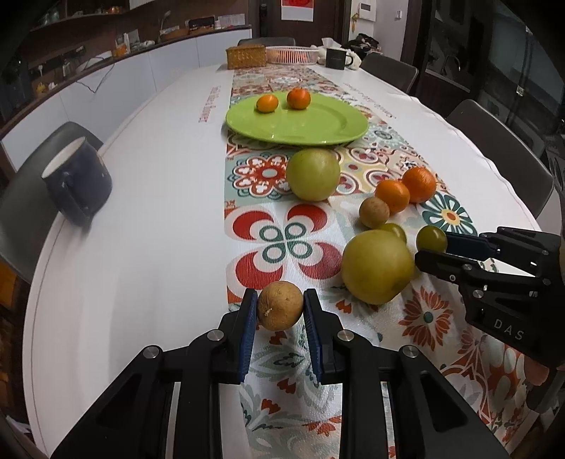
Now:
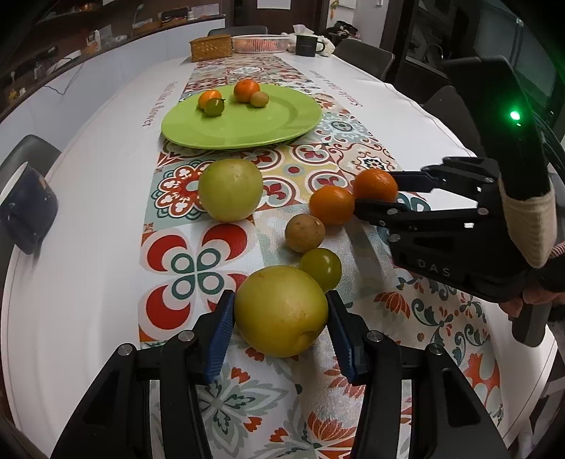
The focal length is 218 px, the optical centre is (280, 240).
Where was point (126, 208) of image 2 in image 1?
[202, 187]
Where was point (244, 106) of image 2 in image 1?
[298, 111]
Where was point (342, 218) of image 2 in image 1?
[400, 205]
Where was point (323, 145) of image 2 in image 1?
[372, 150]
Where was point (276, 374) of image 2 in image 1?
[361, 324]
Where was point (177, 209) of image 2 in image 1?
[258, 190]
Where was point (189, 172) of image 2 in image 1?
[262, 162]
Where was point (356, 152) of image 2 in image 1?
[398, 156]
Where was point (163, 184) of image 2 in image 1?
[238, 170]
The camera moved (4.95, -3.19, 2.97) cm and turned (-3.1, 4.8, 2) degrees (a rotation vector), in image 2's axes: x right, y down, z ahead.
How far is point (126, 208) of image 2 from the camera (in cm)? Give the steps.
Same point in image 1: (202, 187)
Lens distortion: too large to triangulate
Estimated depth ≈ 17.6 cm
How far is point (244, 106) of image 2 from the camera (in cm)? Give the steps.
Same point in image 1: (298, 111)
Lens distortion: too large to triangulate
Estimated depth ≈ 28.1 cm
